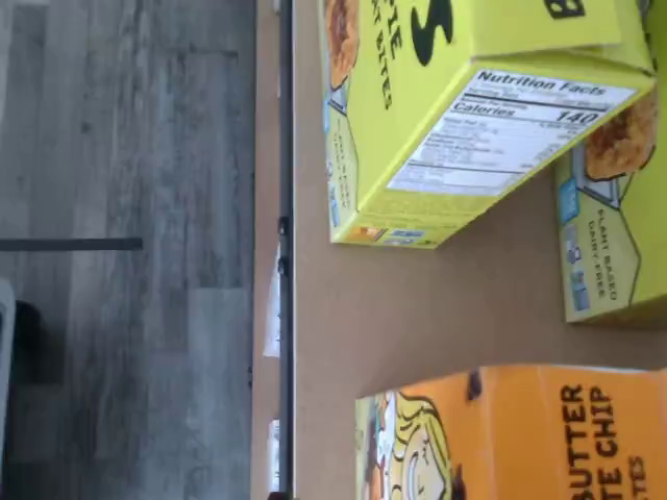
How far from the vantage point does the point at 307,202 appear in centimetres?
28.3

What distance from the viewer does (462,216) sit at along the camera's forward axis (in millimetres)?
240

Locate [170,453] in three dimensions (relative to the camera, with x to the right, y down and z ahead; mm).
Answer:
(-249, 278, 916)

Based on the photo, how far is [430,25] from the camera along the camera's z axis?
162mm

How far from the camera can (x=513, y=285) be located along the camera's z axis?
28.8 centimetres

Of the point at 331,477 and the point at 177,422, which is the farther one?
the point at 177,422

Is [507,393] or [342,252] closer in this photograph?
[507,393]

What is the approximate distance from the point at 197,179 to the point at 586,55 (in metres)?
0.940

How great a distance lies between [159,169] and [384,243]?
0.829 metres

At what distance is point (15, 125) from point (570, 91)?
1.052 metres

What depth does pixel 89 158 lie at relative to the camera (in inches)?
39.98

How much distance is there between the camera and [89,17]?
3.556 feet

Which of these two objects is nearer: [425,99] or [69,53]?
[425,99]

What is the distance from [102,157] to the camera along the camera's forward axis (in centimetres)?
101.9

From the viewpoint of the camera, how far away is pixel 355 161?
232 millimetres

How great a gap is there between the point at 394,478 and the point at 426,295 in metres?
0.108

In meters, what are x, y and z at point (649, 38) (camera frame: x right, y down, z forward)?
(0.116, -0.085, 0.239)

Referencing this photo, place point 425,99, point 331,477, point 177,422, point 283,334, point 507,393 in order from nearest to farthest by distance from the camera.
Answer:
point 507,393
point 425,99
point 331,477
point 283,334
point 177,422

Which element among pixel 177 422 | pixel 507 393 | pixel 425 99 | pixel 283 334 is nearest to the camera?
pixel 507 393

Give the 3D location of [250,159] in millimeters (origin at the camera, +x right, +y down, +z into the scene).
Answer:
(-154, -171, 1057)

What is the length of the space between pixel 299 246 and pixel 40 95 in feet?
3.052

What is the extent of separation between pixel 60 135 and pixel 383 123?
37.58 inches

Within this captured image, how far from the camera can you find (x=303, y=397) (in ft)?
0.852
